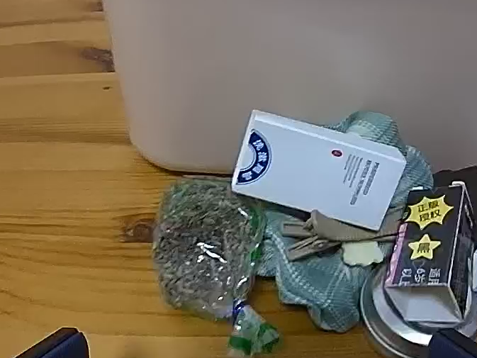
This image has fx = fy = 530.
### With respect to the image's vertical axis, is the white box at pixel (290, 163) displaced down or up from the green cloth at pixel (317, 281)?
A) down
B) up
B)

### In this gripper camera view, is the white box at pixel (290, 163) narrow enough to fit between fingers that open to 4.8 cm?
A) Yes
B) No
A)

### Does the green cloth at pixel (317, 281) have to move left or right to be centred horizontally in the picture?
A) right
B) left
B)

